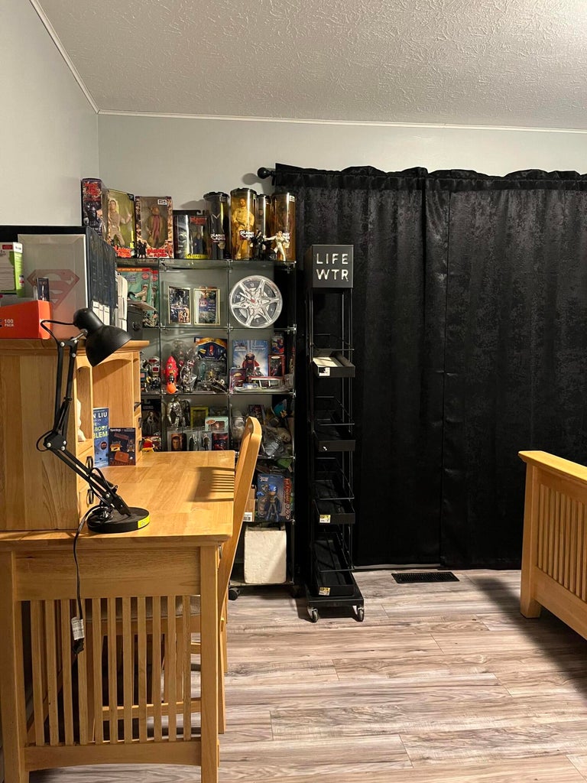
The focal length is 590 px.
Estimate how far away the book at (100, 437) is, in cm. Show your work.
Endpoints: (101, 407), (101, 467)
Real span ≈ 22.0 cm
Span in the image = 467 - 407 = 60 px
Depth = focal length × real span / span in the image = 590 × 22.0 / 60 = 216.3 cm
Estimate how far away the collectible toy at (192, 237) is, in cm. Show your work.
Endpoints: (190, 210), (190, 259)
Real span ≈ 23.0 cm
Span in the image = 259 - 210 = 49 px
Depth = focal length × real span / span in the image = 590 × 23.0 / 49 = 276.9 cm
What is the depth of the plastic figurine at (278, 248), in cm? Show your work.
Endpoints: (280, 230), (280, 261)
Real span ≈ 15.0 cm
Span in the image = 261 - 230 = 31 px
Depth = focal length × real span / span in the image = 590 × 15.0 / 31 = 285.5 cm
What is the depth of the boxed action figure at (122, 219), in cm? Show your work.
Endpoints: (119, 191), (120, 257)
Real span ≈ 30.5 cm
Span in the image = √((120 - 119)² + (257 - 191)²) = 66 px
Depth = focal length × real span / span in the image = 590 × 30.5 / 66 = 272.7 cm
